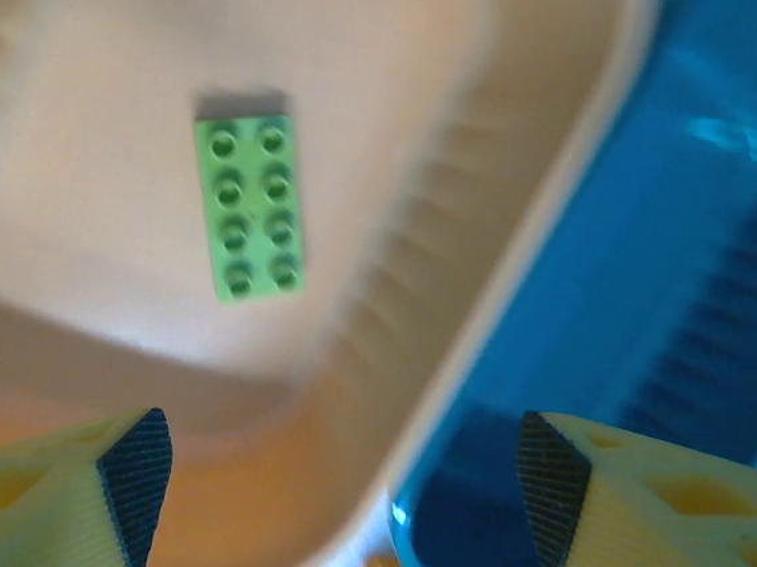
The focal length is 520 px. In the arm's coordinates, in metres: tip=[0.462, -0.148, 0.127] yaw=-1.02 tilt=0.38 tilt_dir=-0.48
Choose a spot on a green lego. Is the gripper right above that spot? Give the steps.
Green lego: pixel (248, 208)
Where the gripper would land: (253, 269)
Offset right in the image: about 0.000 m
Offset up in the image: about 0.022 m
Image right, in the arm's axes = (cos(yaw), sin(yaw)) = (cos(-1.02), sin(-1.02)) = (0.523, -0.852)
Image up, in the arm's axes = (-sin(yaw), cos(yaw)) = (0.852, 0.523)
Move = offset right * image right + offset up * image up = 0.000 * (0.523, -0.852) + 0.022 * (0.852, 0.523) = (0.019, 0.012) m
Target = tip + move = (0.462, -0.148) + (0.019, 0.012) = (0.481, -0.136) m
Distance to move = sqrt(0.019^2 + 0.012^2) = 0.022 m
Lined up (within 0.02 m)? 0.022 >= 0.02, so no
